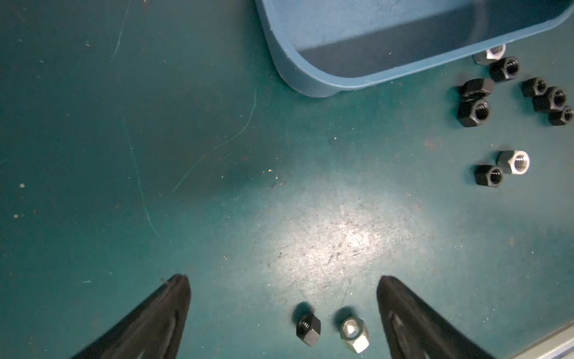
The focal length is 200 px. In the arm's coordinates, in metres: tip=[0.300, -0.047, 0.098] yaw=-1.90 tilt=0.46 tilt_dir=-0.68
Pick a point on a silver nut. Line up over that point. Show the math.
Silver nut: pixel (353, 328)
Spot straight below the gripper: (267, 230)
Error right in the image ≈ 0.083 m
Error up in the image ≈ -0.094 m
Image right, in the arm's axes = (cos(yaw), sin(yaw)) = (cos(-1.90), sin(-1.90)) = (-0.323, -0.946)
Image up, in the arm's axes = (-sin(yaw), cos(yaw)) = (0.946, -0.323)
Move = error right · image right + error up · image up = 0.083 · (-0.323, -0.946) + (-0.094) · (0.946, -0.323) = (-0.116, -0.048) m
New position = tip + move = (0.300, -0.047) + (-0.116, -0.048) = (0.184, -0.095) m
Length of the move = √((-0.116)² + (-0.048)²) = 0.126 m
Lined up before moving (within 0.02 m)? 0.126 ≥ 0.02, so no
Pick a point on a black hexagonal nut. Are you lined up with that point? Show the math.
Black hexagonal nut: pixel (473, 111)
Spot straight below the gripper: (267, 230)
Error right in the image ≈ 0.198 m
Error up in the image ≈ 0.103 m
Image right, in the arm's axes = (cos(yaw), sin(yaw)) = (cos(-1.90), sin(-1.90)) = (-0.323, -0.946)
Image up, in the arm's axes = (-sin(yaw), cos(yaw)) = (0.946, -0.323)
Move = error right · image right + error up · image up = 0.198 · (-0.323, -0.946) + 0.103 · (0.946, -0.323) = (0.033, -0.221) m
New position = tip + move = (0.300, -0.047) + (0.033, -0.221) = (0.333, -0.268) m
Length of the move = √(0.033² + (-0.221)²) = 0.223 m
Lined up (within 0.02 m)? 0.223 ≥ 0.02, so no
